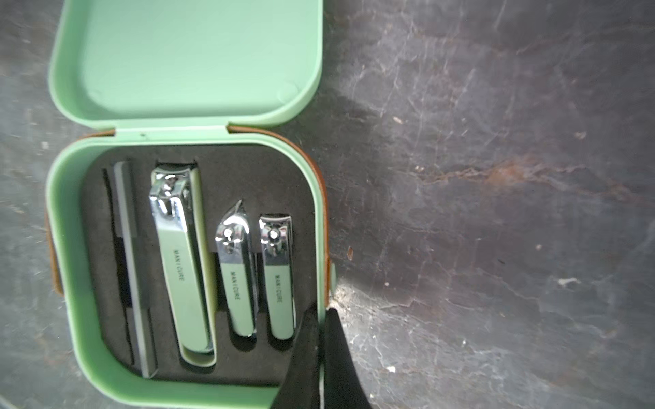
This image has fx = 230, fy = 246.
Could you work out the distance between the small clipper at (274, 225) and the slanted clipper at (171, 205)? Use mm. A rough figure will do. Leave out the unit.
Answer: 38
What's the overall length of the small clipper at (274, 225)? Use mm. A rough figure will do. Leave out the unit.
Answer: 51
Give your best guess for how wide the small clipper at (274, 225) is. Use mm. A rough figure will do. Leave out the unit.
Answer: 11
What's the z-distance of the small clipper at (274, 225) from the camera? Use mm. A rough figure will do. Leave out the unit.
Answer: 90
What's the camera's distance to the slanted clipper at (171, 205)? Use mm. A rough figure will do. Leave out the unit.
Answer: 85
